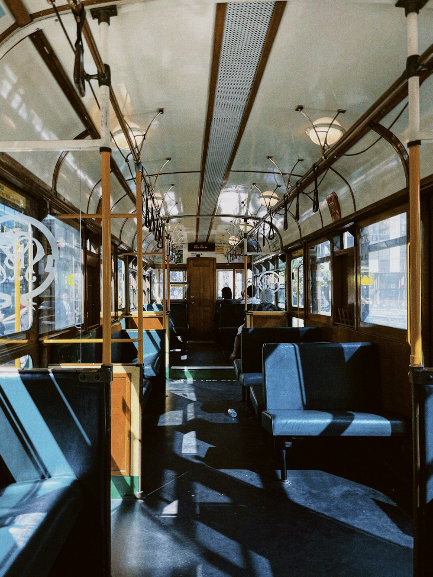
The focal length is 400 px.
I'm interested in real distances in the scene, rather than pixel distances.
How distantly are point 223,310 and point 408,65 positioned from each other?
8739mm

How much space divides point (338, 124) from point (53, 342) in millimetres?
3140

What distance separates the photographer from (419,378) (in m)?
1.87

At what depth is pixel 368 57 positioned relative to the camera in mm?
2762

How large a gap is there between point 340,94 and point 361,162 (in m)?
1.09

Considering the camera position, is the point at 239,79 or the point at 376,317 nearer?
the point at 239,79

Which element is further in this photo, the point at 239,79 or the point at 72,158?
the point at 72,158

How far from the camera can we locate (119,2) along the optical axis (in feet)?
6.74

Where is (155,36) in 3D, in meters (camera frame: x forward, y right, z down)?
(2.55, -0.38, -1.59)

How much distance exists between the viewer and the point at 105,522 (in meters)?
2.04

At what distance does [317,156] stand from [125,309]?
15.7 feet

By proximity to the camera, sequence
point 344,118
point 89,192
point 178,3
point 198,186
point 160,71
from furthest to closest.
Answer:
point 198,186 > point 89,192 > point 344,118 > point 160,71 > point 178,3

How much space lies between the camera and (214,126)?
12.8 feet

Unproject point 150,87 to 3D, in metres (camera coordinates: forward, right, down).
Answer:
(3.18, -0.52, -1.58)

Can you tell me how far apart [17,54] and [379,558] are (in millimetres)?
3542

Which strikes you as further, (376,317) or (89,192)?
(89,192)

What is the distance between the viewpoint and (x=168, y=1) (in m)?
2.07

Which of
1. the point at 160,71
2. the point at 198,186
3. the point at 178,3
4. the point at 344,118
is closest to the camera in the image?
the point at 178,3

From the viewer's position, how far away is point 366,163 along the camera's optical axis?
4.13 m

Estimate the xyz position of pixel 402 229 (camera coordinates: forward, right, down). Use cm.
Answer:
(365, 168, -54)

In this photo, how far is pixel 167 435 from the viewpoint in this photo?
13.8 ft

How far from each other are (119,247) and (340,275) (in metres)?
3.94

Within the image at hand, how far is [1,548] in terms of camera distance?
1495mm
